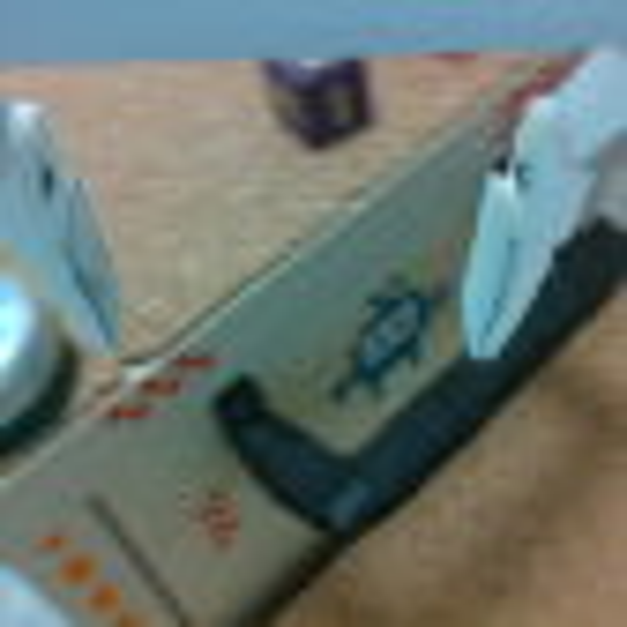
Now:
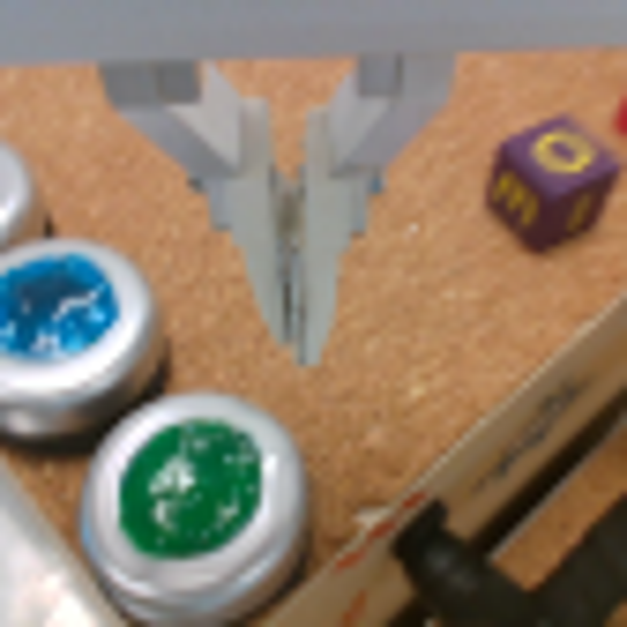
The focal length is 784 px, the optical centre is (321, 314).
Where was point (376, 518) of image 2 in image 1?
[144, 371]
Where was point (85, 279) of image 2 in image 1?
out of view
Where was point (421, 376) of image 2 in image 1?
[199, 257]
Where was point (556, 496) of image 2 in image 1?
hidden
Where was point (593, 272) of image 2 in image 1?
[366, 157]
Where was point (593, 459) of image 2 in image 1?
hidden
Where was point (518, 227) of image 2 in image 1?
[299, 130]
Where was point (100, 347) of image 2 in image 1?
out of view
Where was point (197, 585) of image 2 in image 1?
out of view
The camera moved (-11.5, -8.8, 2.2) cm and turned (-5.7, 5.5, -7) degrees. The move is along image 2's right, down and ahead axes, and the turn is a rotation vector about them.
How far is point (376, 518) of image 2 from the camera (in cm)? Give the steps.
Same point in image 1: (144, 371)
Lens distortion: small
Without the rotation = (144, 371) rotated by (5.7, -5.5, 7) degrees = (62, 266)
Shift in x = 62 - 376 = -314 px
Pixels from centre = 62 - 321 = -259 px
Depth = (focal length · move right - pixels from centre · move ahead) / shift = (784 · (-11.5) - (-259) · 2.2) / (-314) = (-9016 - (-569.8)) / (-314) = -8446.2 / (-314) = 26.9 cm
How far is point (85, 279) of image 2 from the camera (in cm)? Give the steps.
Same point in image 1: out of view, so can't triangulate
Depth ≈ 27.1 cm
